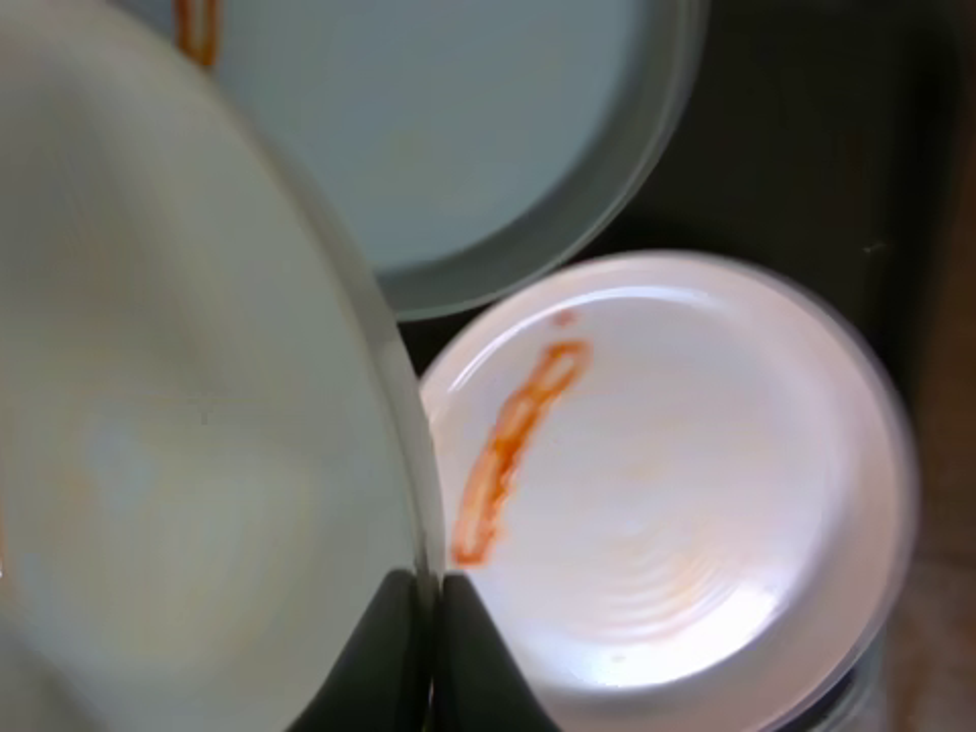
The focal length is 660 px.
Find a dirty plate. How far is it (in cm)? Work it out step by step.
Pixel: (672, 448)
Endpoints: (450, 530), (910, 458)
Size in the image = √((910 − 450)² + (530 − 458)²) = 466 px
Actual size ≈ 16.9 cm
Distance from the camera = focal length × actual size ÷ size in the image = 660 × 16.9 ÷ 466 = 23.9 cm
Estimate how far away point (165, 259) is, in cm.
10.9
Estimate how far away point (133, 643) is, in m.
0.13
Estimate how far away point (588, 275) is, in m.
0.23
